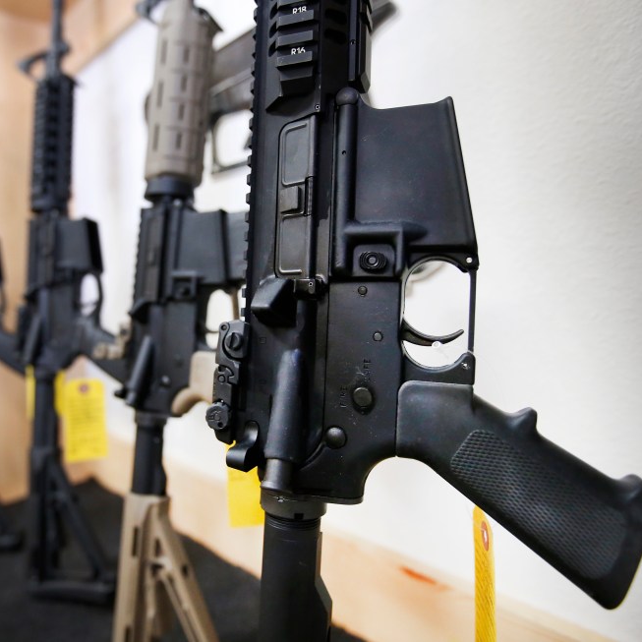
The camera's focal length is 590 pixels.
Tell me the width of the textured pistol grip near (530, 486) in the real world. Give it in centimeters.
3.5 centimeters
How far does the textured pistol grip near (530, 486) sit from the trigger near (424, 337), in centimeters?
6.6 centimeters
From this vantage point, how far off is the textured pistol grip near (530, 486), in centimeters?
21.3 centimeters
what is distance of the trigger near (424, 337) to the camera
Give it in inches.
9.4 inches
